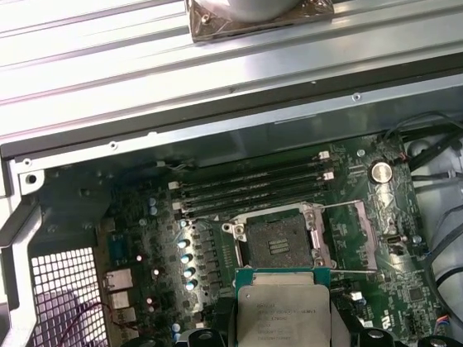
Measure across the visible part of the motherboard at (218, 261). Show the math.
Real span ≈ 30.2 cm
Endpoints: (105, 275), (423, 236)
Span in pixels = sqrt((423 - 105)^2 + (275 - 236)^2) = 320 px
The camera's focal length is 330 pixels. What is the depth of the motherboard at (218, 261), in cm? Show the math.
Depth = focal length * real span / span in pixels = 330 * 30.2 / 320 = 31.1 cm
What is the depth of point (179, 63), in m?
0.365
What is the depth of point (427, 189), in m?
0.339
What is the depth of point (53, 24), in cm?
37.1
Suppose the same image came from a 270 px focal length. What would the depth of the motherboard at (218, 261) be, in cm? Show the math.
Depth = focal length * real span / span in pixels = 270 * 30.2 / 320 = 25.5 cm
